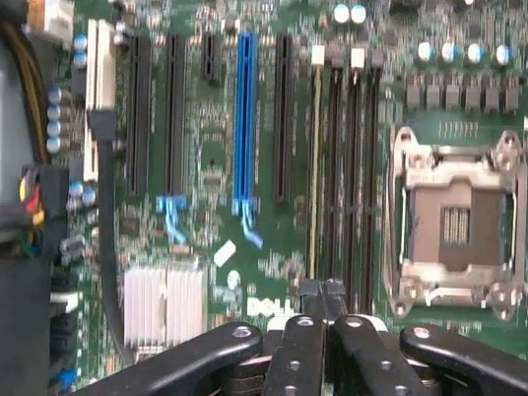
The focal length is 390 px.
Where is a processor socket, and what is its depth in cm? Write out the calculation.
Location: (462, 206)
Opposite edges: (455, 306), (458, 148)
Size in the image = √((458 - 455)² + (306 - 148)²) = 158 px
Physical size ≈ 8.5 cm
Depth = focal length · physical size / size in the image = 390 · 8.5 / 158 = 21.0 cm
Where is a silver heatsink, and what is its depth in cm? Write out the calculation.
Location: (165, 297)
Opposite edges: (124, 307), (205, 305)
Size in the image = √((205 - 124)² + (307 - 305)²) = 81 px
Physical size ≈ 4.5 cm
Depth = focal length · physical size / size in the image = 390 · 4.5 / 81 = 21.7 cm
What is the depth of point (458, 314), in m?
0.21
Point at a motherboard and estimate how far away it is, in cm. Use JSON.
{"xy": [324, 122], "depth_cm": 21.4}
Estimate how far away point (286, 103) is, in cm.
20.8
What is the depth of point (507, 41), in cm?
21.0
